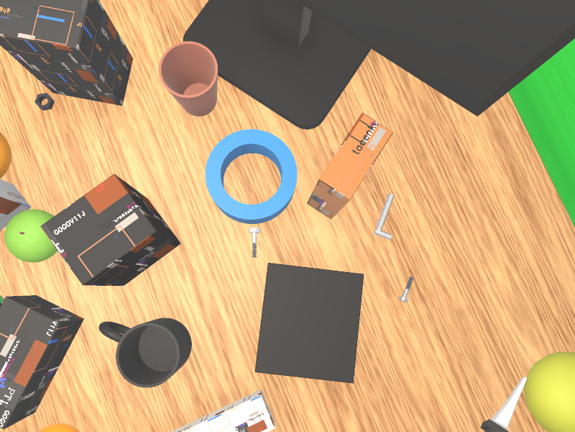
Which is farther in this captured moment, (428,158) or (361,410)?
(428,158)

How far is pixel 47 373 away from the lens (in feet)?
2.093

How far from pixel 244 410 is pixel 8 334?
0.279 meters

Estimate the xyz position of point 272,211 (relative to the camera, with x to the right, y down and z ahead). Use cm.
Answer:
(-1.8, -0.6, 66.0)

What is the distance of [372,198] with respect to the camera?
716mm

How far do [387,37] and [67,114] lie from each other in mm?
426

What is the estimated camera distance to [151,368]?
673 mm

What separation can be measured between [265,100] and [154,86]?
0.495 feet

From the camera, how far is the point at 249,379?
68.0 cm

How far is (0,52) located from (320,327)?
1.819 feet

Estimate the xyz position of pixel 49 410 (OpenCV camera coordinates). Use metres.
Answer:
(-0.292, 0.238, 0.666)

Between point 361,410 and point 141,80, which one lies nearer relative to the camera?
point 361,410

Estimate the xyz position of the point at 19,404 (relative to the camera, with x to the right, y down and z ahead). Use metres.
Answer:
(-0.295, 0.206, 0.594)

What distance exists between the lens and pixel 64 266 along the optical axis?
689 mm

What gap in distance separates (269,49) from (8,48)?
1.034 ft

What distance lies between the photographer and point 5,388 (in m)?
0.589

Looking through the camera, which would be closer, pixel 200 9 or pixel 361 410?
pixel 361 410

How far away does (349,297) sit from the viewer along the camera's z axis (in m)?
0.666

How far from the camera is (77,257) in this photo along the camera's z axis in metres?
0.536

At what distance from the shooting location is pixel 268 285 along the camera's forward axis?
2.180 ft

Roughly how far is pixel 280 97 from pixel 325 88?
0.203ft
